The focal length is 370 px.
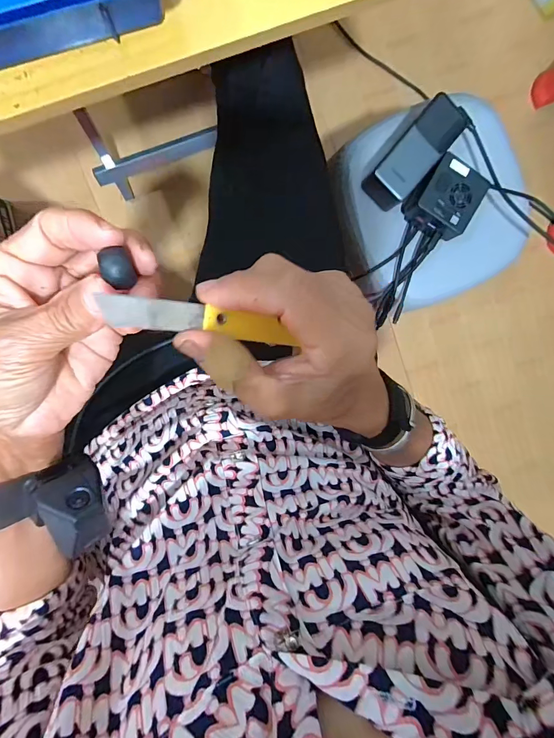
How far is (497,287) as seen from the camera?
0.86 metres

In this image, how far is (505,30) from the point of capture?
84.5 cm

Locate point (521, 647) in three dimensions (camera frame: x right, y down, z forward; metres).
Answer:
(0.125, 0.142, 0.187)

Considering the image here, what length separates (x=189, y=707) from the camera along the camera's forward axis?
17.2cm

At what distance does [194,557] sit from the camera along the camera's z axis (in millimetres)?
266

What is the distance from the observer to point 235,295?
0.15 metres

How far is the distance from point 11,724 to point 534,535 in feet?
1.19

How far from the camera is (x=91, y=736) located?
0.18m

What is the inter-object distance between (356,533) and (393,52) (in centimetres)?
99.4

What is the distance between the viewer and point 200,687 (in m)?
0.18

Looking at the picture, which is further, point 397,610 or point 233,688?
point 397,610

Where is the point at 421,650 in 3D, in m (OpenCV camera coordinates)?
(0.071, 0.139, 0.181)

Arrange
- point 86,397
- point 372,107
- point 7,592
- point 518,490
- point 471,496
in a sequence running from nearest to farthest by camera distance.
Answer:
point 86,397 < point 7,592 < point 471,496 < point 372,107 < point 518,490

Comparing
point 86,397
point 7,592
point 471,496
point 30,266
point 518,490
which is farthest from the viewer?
point 518,490

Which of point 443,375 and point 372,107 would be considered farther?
point 443,375

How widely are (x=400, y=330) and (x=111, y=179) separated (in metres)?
0.65

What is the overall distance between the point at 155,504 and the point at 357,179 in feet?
1.50

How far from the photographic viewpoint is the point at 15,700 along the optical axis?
0.23m

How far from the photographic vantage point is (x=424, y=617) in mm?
195

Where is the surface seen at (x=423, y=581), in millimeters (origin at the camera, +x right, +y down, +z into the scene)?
(87, 126, 217)

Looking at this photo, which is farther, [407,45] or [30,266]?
[407,45]

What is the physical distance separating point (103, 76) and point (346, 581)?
38.2 cm

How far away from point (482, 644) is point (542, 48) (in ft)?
4.12
